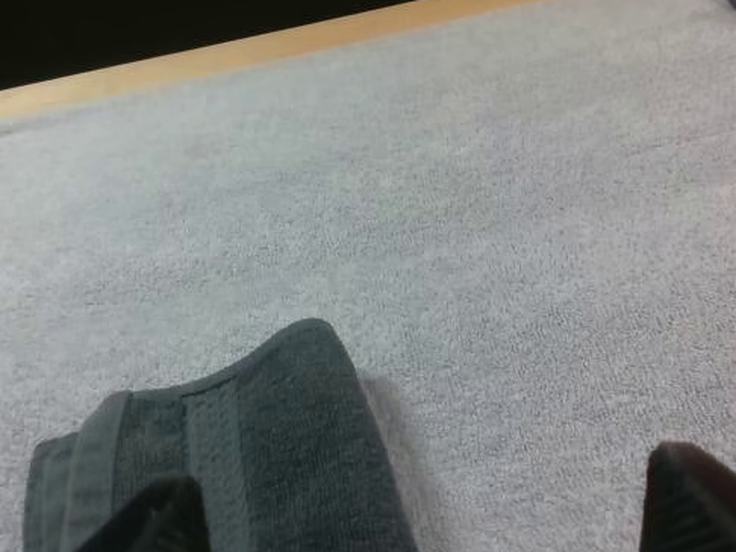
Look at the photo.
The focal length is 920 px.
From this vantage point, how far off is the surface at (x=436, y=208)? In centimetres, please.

47.8 centimetres

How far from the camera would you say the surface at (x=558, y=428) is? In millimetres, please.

362 millimetres

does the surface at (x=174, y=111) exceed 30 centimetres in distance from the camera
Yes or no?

Yes

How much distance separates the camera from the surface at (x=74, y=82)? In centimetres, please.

63.9 centimetres

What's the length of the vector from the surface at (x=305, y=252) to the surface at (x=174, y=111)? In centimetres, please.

17.7 centimetres

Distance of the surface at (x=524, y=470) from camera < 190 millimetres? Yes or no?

No

